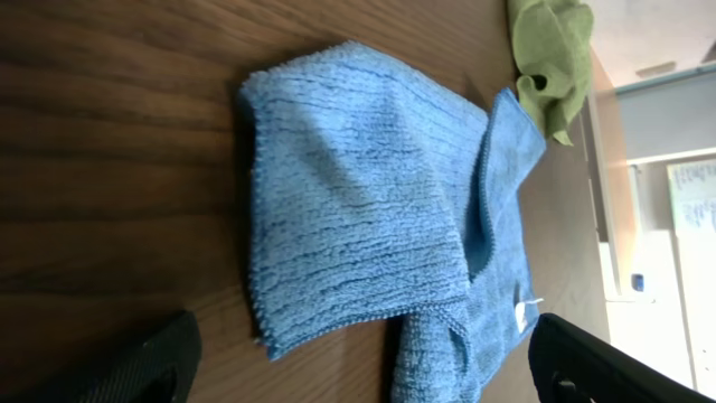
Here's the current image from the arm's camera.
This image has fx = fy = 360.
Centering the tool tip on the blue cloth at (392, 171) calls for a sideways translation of 0.6 inches to the right.
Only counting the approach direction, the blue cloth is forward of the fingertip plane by 2.9 inches.
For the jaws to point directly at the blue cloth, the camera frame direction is up.
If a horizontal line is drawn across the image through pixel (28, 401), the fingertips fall above it.
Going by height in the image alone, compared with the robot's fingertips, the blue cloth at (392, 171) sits higher.
